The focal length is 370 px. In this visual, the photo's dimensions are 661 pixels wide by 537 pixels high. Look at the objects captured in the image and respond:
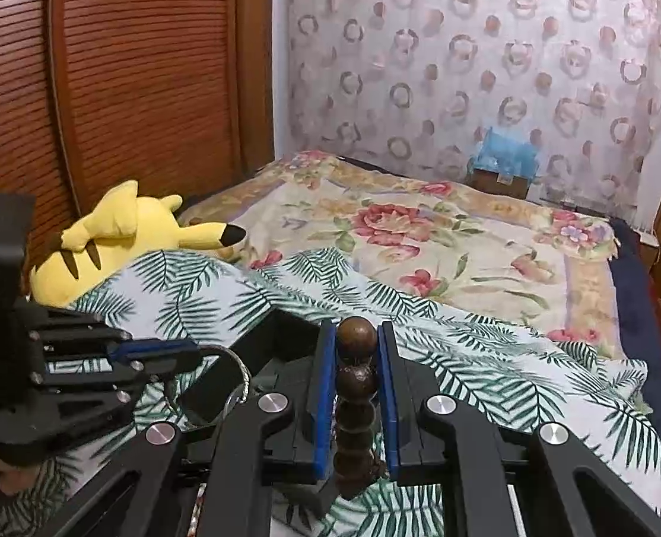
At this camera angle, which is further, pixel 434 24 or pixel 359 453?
pixel 434 24

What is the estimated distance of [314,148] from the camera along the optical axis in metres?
2.342

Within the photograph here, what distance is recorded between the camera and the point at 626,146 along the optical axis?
1.354 m

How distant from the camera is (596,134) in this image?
143.4cm

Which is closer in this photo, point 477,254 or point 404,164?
point 477,254

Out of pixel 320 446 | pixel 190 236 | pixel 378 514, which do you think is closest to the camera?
pixel 320 446

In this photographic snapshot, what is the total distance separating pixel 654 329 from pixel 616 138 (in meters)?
1.246

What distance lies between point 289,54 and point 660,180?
2369 millimetres

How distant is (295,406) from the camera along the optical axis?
0.082 meters

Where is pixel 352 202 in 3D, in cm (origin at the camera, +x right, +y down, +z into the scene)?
(7.6, -23.6, 128.5)

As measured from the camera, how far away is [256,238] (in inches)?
40.93

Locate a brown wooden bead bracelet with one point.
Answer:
(355,377)

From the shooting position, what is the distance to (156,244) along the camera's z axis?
2.453ft

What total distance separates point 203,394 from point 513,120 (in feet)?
6.488

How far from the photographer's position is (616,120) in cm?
133.0

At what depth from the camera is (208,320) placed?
0.394 meters

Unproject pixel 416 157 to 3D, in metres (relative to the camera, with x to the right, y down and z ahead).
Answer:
(0.506, -0.652, 2.046)

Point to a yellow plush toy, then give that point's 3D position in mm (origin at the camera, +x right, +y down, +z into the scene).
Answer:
(120, 240), at (-461, -53, 707)

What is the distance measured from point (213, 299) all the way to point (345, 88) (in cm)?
195.6
